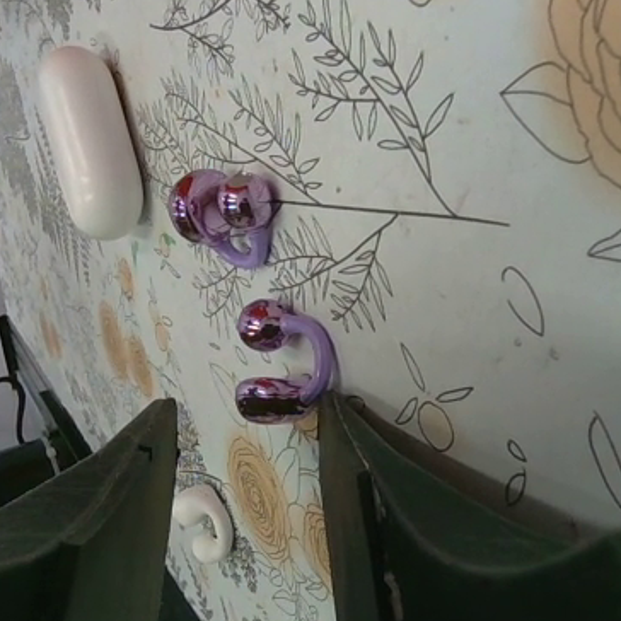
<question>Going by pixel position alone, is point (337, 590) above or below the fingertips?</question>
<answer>Point (337, 590) appears below the fingertips in the photo.</answer>
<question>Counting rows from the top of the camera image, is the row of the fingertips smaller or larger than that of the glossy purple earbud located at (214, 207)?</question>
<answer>The row number is larger for the fingertips.</answer>
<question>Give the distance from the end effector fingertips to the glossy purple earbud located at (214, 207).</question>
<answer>Estimated at 5.0cm.</answer>
